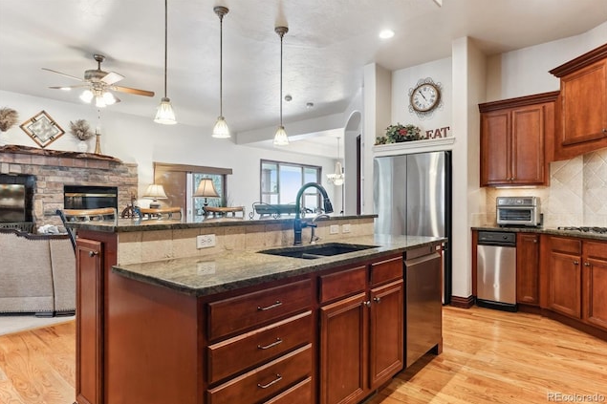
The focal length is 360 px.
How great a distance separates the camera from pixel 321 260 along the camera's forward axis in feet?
5.91

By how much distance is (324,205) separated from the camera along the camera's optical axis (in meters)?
2.42

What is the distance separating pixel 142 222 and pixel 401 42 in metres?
3.39

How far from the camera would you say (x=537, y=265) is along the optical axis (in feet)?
12.3

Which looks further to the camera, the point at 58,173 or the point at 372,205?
the point at 58,173

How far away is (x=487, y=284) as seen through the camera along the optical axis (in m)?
3.99

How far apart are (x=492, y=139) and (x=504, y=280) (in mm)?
1582

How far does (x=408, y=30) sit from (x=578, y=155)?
6.87 feet

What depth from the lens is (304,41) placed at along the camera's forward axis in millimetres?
3865

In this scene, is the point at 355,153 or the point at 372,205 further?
the point at 355,153

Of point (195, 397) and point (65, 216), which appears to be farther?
point (65, 216)

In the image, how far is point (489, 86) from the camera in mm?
4431

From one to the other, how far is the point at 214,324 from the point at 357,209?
5439 mm

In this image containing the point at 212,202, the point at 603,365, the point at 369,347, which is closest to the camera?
the point at 369,347

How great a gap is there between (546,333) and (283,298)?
9.58ft

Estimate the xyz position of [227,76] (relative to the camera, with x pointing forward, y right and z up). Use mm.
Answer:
(4969, -1056, 1731)

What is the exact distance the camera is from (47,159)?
224 inches

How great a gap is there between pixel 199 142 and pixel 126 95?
2399 mm

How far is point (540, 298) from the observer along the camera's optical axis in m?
3.71

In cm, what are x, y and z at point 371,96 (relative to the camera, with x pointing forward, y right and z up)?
(465, 88, 136)

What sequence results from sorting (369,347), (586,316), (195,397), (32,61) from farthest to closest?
(32,61)
(586,316)
(369,347)
(195,397)

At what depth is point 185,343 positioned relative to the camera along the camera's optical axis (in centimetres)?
129

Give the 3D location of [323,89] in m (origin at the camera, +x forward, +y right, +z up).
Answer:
(5.55, 0.31, 1.74)
